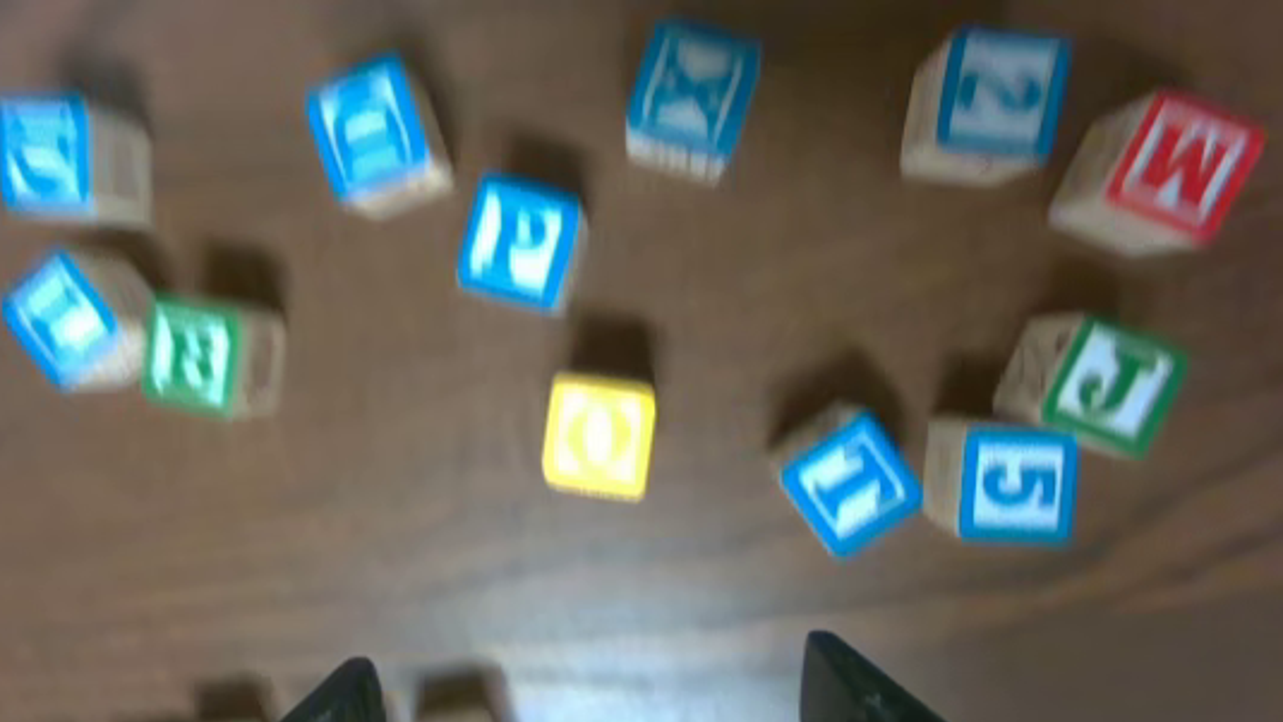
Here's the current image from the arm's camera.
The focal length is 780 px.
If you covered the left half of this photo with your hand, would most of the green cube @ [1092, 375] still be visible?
yes
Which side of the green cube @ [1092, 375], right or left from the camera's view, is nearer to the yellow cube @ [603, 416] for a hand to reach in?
left
